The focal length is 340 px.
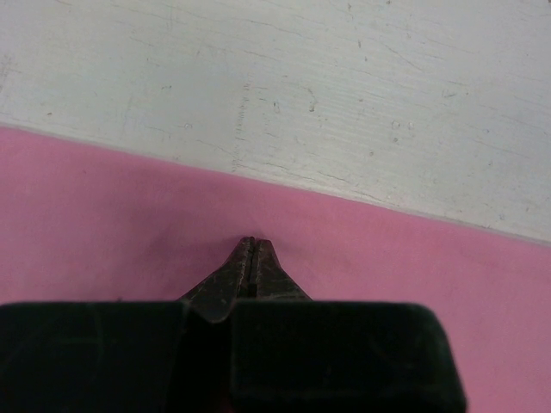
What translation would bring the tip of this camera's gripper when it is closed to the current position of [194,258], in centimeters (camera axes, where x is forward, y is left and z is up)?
(0.3, 2.8, -0.5)

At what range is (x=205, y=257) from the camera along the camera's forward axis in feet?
0.50

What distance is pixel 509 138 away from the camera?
6.64 inches

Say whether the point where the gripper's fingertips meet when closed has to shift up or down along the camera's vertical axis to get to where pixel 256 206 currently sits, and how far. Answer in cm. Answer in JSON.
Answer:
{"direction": "up", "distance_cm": 1.8}

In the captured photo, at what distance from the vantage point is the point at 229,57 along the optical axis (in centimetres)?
15.8

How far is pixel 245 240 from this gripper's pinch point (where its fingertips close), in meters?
0.009

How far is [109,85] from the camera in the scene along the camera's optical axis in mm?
152

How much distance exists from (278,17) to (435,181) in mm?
109

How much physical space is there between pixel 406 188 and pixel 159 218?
0.12m

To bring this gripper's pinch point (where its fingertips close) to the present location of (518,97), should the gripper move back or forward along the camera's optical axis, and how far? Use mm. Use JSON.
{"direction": "forward", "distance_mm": 21}

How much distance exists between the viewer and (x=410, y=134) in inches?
6.46

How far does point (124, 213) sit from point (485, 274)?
0.17 m

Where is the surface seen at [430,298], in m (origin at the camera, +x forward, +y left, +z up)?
(0.156, -0.075, -0.041)

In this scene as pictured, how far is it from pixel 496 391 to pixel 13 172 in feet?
0.79

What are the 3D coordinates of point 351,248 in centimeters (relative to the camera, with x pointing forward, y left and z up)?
(15.9, -3.9, -1.8)

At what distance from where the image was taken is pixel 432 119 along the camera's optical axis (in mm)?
165

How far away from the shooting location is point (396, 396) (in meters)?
0.03

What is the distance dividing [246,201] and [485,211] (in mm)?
118

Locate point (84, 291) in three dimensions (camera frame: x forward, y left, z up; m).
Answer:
(0.147, 0.081, -0.036)

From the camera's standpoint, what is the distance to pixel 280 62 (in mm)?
160

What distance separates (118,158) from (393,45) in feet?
0.47

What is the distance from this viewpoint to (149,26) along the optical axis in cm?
15.5
